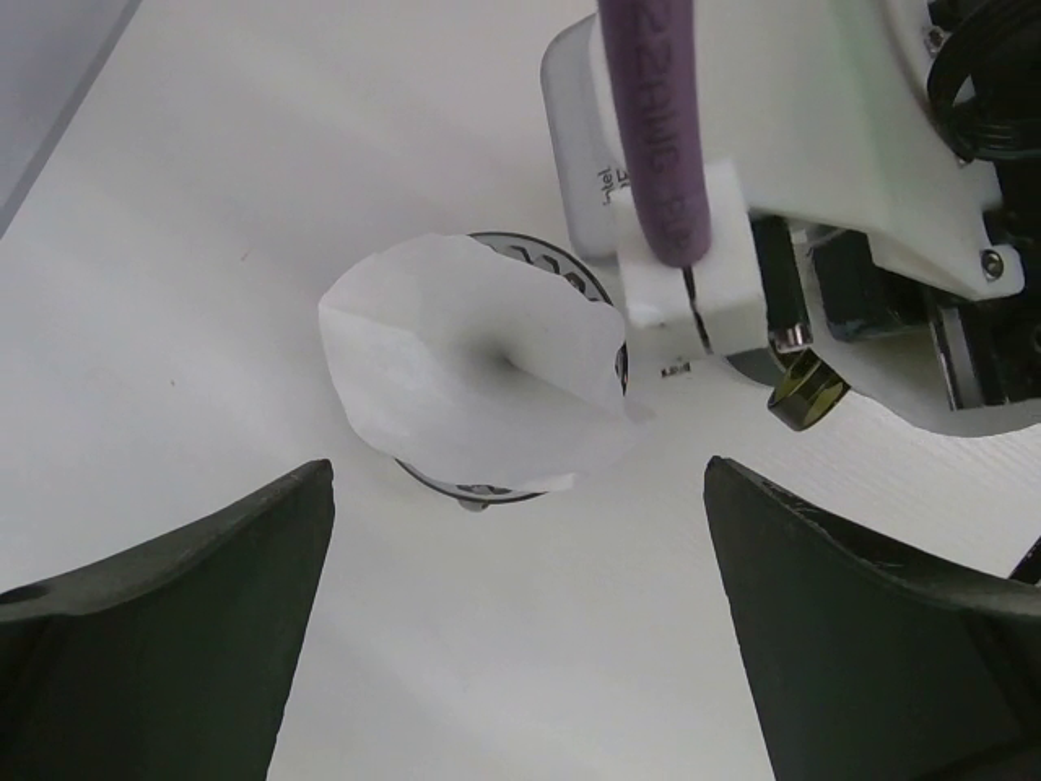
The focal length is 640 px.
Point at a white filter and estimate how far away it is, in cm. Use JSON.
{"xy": [472, 362], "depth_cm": 30.2}
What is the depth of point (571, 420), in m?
0.252
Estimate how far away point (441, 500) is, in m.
0.428
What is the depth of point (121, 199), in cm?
46.2
